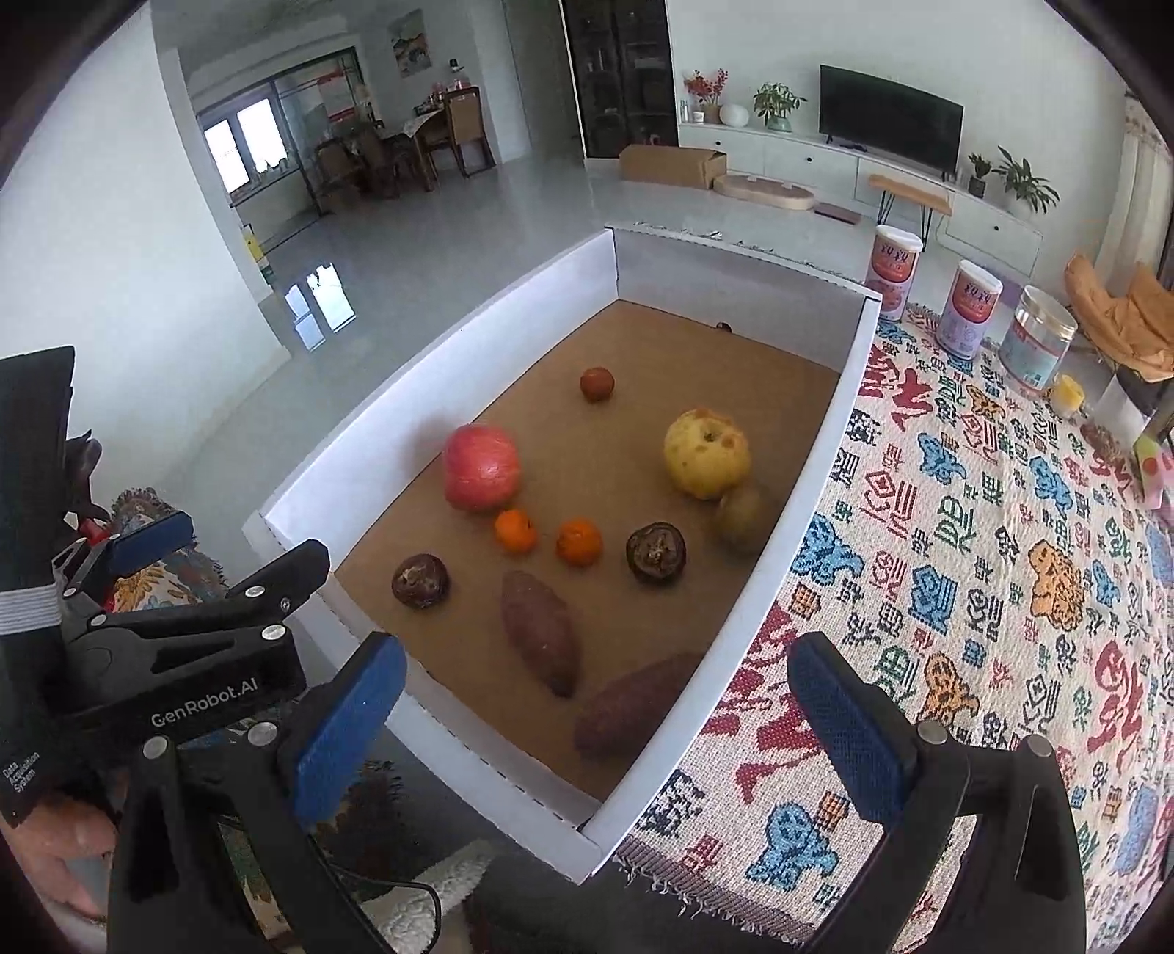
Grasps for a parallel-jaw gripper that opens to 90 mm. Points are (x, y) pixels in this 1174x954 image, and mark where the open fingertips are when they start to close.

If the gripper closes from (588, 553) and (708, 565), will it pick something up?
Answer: No

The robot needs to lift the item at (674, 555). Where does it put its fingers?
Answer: [[638, 525], [675, 594]]

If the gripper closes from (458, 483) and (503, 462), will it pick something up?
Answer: No

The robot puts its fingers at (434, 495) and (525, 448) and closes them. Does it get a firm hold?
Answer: Yes

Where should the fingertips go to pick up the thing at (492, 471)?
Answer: [[432, 498], [531, 450]]

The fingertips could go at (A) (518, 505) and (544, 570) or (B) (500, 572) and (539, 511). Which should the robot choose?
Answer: B

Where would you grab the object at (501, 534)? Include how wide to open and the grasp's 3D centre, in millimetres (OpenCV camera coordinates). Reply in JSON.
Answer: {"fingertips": [[490, 555], [547, 527]], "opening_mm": 48, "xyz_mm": [-55, 27, 333]}

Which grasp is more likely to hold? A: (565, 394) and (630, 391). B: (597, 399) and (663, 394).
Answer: A

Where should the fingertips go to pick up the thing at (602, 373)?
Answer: [[566, 394], [630, 388]]

